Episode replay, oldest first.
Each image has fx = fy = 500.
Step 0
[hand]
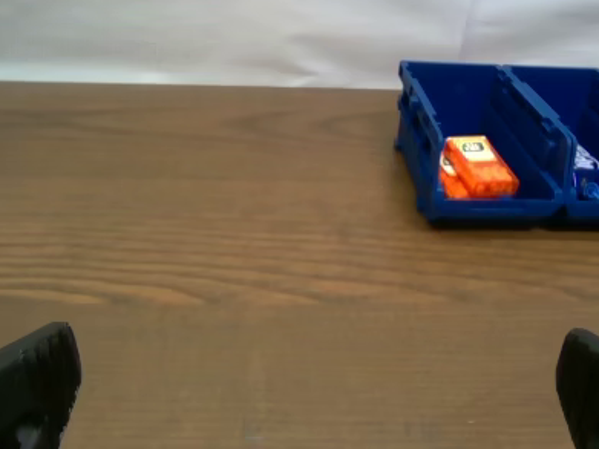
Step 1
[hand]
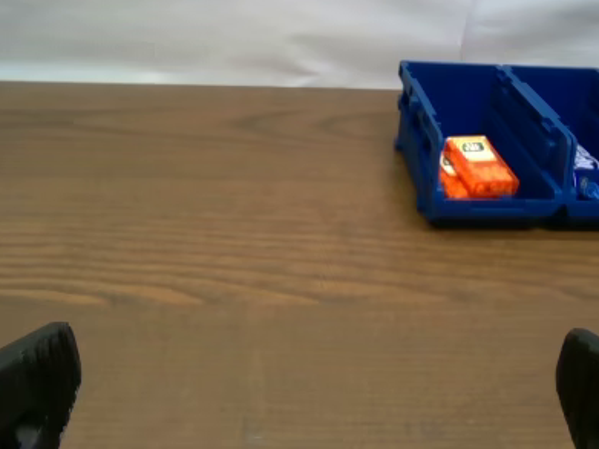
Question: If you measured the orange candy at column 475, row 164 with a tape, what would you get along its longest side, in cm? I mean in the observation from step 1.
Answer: 5.9

